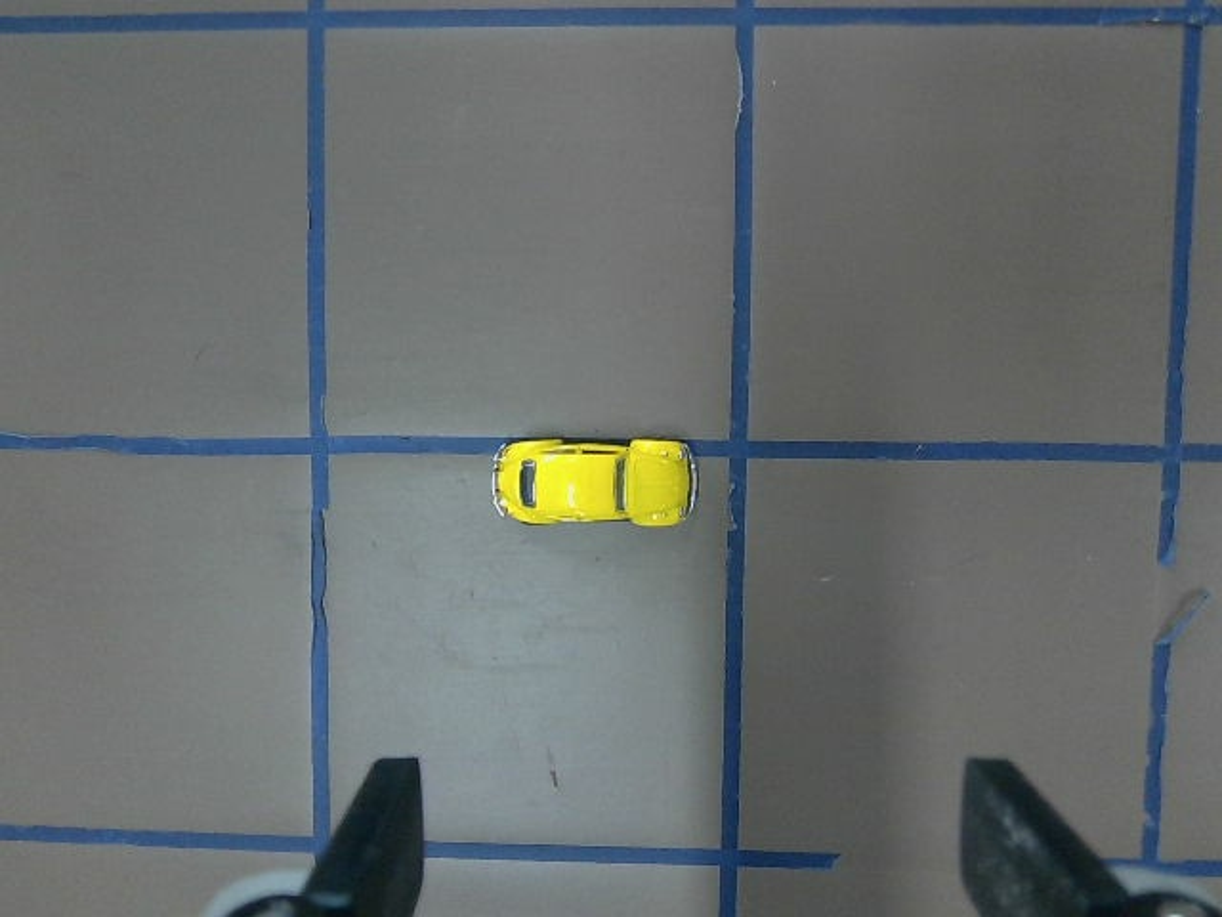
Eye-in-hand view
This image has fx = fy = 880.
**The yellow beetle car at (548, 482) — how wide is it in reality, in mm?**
42 millimetres

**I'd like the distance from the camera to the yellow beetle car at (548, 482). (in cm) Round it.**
47 centimetres

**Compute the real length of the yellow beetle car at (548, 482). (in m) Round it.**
0.11 metres

